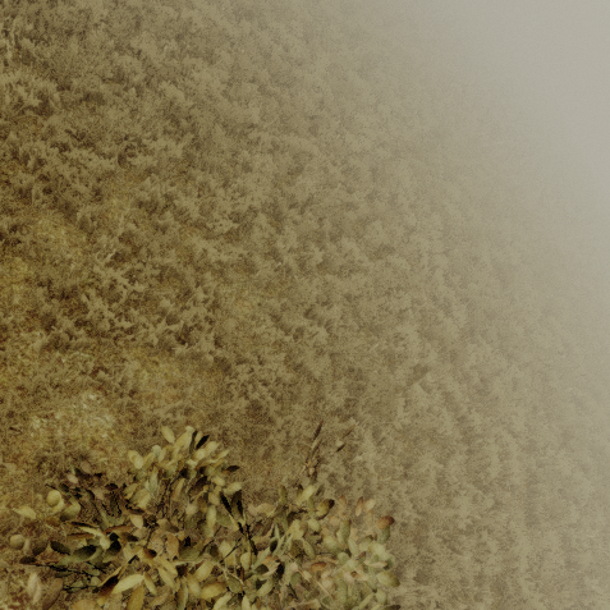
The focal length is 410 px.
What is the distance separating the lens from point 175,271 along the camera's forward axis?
5.65 metres

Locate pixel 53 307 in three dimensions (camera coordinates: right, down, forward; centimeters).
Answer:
(-262, 1, 434)

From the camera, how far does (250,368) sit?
5.44m

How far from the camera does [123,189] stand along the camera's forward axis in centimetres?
590

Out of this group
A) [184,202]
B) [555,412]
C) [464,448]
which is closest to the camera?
[184,202]

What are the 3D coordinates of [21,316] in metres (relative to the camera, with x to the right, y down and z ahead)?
(-3.00, 0.10, 4.42)

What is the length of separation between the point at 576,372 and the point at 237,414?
1011 centimetres

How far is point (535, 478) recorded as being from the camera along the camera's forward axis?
8644 mm

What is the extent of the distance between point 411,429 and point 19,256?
6030 millimetres

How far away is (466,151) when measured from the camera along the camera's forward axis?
16.4 metres

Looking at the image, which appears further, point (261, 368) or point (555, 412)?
point (555, 412)

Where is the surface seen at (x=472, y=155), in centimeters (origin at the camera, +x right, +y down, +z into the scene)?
(708, -635, 1661)

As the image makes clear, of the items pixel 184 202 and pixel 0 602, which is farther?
pixel 184 202

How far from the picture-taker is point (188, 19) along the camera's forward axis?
834cm

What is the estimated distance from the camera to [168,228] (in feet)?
19.4

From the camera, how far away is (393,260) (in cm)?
861

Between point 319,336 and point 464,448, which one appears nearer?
point 319,336

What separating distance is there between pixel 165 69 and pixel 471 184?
35.2ft

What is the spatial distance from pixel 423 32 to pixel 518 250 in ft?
53.9

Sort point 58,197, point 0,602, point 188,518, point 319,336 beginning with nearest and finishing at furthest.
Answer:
point 188,518 < point 0,602 < point 58,197 < point 319,336

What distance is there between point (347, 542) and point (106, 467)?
2.87m

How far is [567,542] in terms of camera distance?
26.4 ft

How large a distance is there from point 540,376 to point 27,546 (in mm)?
11578
